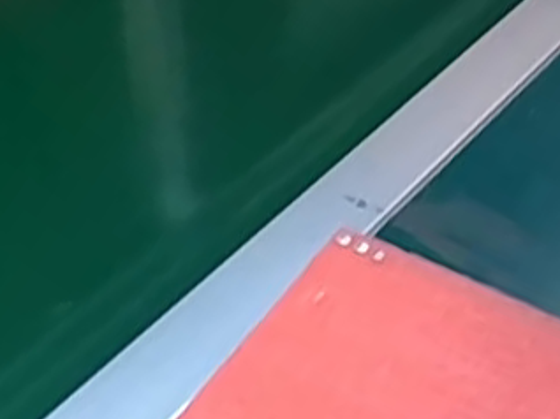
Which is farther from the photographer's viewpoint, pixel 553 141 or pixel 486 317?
pixel 553 141

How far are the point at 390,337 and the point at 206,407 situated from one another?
7.8 centimetres

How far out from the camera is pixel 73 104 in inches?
49.03

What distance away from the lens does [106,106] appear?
4.188ft

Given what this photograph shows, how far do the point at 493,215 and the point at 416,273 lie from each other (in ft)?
0.228

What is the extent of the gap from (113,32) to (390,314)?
84.2 cm

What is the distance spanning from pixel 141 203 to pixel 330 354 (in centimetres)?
100.5

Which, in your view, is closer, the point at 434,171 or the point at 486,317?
the point at 486,317

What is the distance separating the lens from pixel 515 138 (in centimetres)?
51.8

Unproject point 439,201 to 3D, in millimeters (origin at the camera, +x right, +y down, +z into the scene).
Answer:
(73, -4, 486)

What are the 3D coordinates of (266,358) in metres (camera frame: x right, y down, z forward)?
(-0.005, 0.057, 0.406)

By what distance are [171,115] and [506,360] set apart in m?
0.980

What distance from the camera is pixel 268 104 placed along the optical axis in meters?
1.529

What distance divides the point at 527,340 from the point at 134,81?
0.920 meters

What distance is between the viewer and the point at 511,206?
1.620ft

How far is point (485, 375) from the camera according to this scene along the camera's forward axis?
0.402m

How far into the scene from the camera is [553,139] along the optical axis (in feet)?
1.703

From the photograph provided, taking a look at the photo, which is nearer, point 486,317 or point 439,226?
point 486,317

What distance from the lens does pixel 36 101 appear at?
4.019 ft

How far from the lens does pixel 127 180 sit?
4.443 feet

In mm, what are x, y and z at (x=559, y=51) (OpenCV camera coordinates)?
(145, -82, 549)
